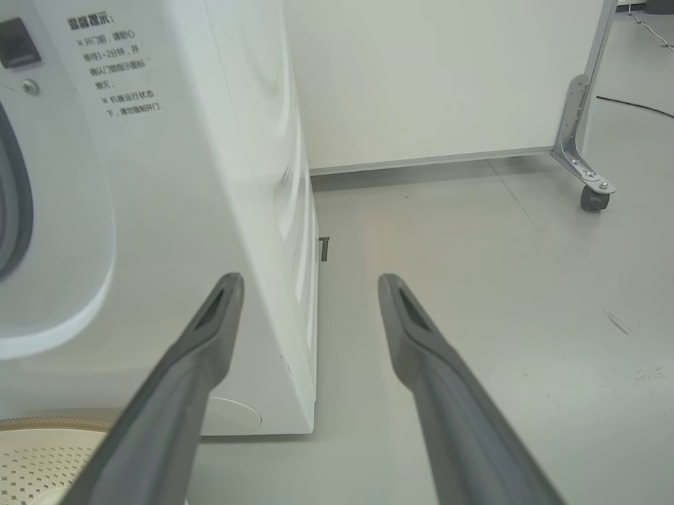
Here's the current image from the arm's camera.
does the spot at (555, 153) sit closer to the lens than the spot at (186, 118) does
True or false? False.
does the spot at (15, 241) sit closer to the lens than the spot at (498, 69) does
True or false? True.
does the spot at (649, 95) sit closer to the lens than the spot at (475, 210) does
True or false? False.
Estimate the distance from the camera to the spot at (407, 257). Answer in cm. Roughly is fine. 71 centimeters.
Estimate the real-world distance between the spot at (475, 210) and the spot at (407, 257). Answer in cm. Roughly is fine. 22 centimeters.
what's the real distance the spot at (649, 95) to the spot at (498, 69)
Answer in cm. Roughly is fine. 86 centimeters.
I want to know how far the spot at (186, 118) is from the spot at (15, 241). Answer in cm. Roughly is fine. 18 centimeters.
